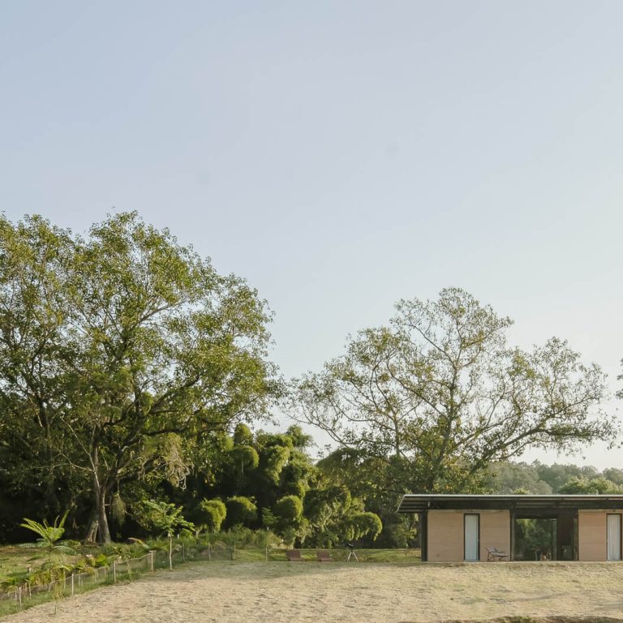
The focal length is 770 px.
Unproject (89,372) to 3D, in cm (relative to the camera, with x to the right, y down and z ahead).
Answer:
(-819, 226, 2833)

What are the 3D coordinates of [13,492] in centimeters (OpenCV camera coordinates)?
(-1267, 770, 3259)

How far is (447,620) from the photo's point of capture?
15555 millimetres

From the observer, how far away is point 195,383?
30.1 metres

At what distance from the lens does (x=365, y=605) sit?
1722 centimetres

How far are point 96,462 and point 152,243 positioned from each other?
901 cm

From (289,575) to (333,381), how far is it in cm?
1206

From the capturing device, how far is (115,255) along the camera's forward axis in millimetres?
29781

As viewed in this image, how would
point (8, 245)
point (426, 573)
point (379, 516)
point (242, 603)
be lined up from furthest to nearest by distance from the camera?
point (379, 516) → point (8, 245) → point (426, 573) → point (242, 603)

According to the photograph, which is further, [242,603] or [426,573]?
[426,573]

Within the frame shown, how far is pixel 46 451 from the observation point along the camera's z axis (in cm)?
2989

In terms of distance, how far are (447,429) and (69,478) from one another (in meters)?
15.5

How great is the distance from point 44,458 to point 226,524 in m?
8.07

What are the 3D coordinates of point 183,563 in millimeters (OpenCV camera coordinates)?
(-4020, 7925, 24141)

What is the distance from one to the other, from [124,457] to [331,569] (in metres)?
11.8

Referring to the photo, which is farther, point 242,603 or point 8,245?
point 8,245

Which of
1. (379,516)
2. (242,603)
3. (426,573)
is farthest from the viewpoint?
(379,516)

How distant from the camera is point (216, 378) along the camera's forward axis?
1166 inches

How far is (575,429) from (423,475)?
6.68 meters

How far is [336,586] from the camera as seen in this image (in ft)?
65.0

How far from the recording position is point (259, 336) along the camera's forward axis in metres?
31.7

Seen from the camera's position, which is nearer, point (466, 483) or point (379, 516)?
point (466, 483)

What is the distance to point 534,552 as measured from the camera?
104ft
